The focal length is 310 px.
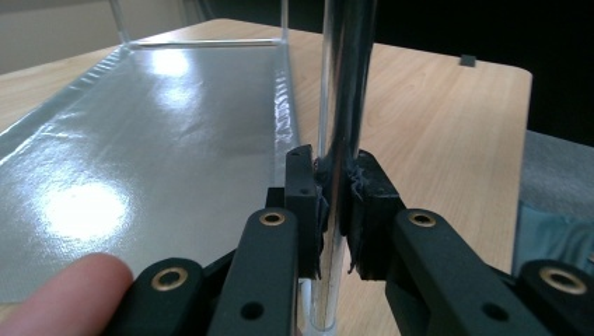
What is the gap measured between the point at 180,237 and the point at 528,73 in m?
0.477

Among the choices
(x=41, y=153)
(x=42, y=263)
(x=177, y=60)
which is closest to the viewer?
(x=42, y=263)

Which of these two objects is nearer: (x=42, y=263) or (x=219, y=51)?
(x=42, y=263)

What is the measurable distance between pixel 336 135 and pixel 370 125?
0.755 ft

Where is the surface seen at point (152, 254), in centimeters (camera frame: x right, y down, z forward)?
(-8.7, 5.1, 18.1)

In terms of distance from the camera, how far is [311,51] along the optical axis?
0.486 m

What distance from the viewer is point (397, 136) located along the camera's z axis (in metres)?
0.283

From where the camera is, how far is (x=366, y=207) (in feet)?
0.257

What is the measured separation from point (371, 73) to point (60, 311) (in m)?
0.415

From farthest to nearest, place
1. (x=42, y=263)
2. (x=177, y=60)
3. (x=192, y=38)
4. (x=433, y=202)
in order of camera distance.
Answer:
(x=192, y=38)
(x=177, y=60)
(x=433, y=202)
(x=42, y=263)

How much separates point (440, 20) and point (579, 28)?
38.3cm

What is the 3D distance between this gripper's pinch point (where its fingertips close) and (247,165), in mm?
145

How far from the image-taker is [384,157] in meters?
0.258

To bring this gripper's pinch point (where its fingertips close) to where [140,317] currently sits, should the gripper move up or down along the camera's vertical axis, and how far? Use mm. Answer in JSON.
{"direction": "down", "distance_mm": 18}

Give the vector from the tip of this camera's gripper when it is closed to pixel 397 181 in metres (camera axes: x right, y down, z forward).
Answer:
(0.067, 0.003, 0.120)

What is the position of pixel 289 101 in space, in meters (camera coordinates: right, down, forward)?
(-0.009, -0.075, 0.341)

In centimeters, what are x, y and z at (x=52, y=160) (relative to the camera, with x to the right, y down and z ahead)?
(-20.7, -0.7, 25.6)

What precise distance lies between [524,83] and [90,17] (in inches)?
67.60

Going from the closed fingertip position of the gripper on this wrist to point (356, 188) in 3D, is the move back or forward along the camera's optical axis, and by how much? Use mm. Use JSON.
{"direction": "back", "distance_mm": 27}

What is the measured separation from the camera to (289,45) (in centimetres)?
50.9

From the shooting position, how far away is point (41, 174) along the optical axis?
24.1 centimetres

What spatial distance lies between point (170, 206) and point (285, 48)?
36.4 cm

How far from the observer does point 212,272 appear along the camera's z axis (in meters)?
0.069

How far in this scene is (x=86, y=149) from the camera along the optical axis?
0.269m

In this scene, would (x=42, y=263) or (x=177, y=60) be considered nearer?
(x=42, y=263)

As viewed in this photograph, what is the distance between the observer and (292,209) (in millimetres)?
79
